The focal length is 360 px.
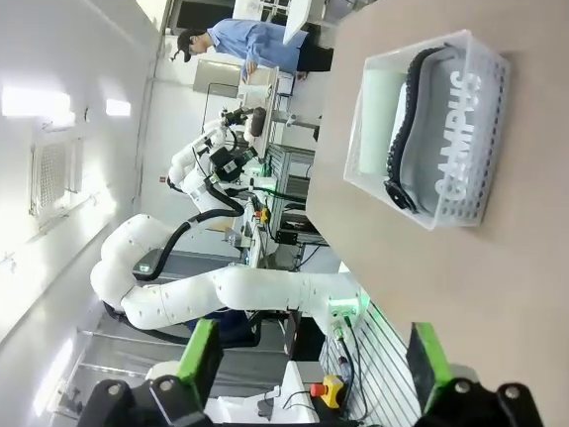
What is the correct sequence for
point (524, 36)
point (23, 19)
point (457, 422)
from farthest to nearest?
point (23, 19)
point (524, 36)
point (457, 422)

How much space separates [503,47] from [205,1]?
5.44 m

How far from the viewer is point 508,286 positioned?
1.141 ft

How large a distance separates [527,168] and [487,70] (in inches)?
4.74

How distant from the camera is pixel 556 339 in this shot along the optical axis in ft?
0.85

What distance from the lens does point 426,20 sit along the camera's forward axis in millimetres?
538

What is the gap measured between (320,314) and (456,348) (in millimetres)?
575

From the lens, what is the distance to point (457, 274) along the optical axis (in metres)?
0.46

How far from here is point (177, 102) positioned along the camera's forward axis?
5.15m

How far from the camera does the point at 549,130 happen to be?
285 millimetres

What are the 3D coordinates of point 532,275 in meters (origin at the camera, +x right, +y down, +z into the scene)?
(0.257, 0.063, 0.309)

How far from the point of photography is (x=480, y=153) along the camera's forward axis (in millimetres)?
372

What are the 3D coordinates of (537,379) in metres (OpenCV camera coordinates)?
(0.256, 0.166, 0.272)

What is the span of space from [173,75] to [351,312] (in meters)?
5.08

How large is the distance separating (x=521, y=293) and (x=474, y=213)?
0.390ft

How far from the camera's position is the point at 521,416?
71 mm

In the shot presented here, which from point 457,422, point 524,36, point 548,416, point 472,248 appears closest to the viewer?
point 457,422

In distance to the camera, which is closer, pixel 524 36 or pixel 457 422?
pixel 457 422

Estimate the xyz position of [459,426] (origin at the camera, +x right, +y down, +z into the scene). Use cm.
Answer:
(5.1, 6.2, 8.4)

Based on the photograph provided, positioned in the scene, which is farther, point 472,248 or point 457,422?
point 472,248

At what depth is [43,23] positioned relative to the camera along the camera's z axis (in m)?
2.70

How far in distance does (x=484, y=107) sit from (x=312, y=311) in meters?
0.76
